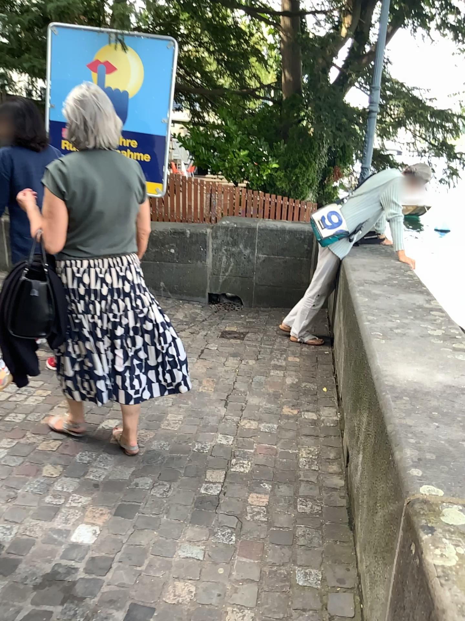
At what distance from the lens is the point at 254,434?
8.98 ft

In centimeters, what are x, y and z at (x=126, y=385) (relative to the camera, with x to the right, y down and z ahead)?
(-50, 39, 244)

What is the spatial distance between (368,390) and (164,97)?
9.95 feet

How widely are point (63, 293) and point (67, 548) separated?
3.19 feet

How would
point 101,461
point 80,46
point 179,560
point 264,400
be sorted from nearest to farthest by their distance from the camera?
point 179,560 < point 101,461 < point 264,400 < point 80,46

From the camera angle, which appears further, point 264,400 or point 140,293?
point 264,400

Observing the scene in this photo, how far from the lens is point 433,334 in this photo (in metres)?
2.22

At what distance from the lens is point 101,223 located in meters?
2.14

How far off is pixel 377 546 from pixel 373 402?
19.5 inches

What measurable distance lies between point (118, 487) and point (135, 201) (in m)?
1.24

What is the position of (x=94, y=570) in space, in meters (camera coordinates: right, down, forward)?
(-0.48, 0.93, 1.80)

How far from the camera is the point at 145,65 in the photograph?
4.20m

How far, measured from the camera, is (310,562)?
6.11ft

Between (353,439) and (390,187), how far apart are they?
2.00 metres

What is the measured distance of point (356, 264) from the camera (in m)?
3.45

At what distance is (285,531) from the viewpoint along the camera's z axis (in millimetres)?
2025

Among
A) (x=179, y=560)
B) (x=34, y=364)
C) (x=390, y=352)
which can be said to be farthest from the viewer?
(x=34, y=364)

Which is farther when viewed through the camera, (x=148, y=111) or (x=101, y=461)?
(x=148, y=111)

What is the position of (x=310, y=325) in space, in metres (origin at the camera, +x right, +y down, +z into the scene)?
(0.62, 0.17, 4.09)

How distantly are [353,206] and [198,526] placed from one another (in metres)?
2.49

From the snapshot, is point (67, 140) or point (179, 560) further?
point (67, 140)

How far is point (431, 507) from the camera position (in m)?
1.14

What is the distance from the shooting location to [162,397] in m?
3.01
